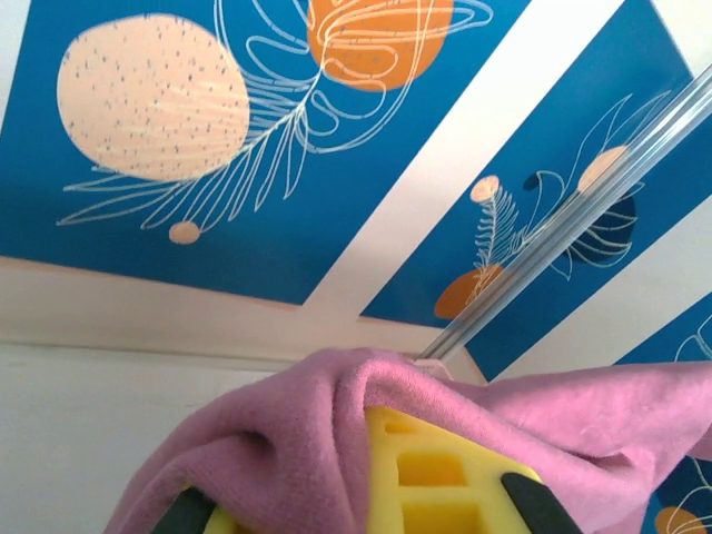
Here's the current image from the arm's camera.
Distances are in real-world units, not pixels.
distance from the spot at <205, 33> to the spot at <80, 238>: 26.6 centimetres
direct distance the spot at <147, 303>–the spot at <625, 49>: 73.6 centimetres
measured distance the spot at <630, 154> to the spot at <547, 357>: 38.8 centimetres
estimated depth of the spot at <205, 33>: 39.4 centimetres
the spot at <630, 154> range from camera: 74.6 centimetres
